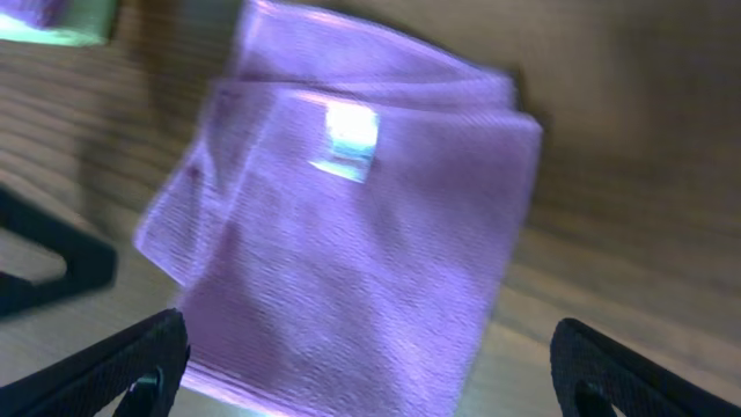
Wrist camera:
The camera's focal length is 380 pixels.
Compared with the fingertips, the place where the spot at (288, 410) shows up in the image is lower.
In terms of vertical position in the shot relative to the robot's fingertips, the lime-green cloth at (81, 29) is further up.
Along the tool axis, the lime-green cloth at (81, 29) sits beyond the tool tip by 17.1 cm.
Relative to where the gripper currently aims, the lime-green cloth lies 17.0 cm left and 7.5 cm up.
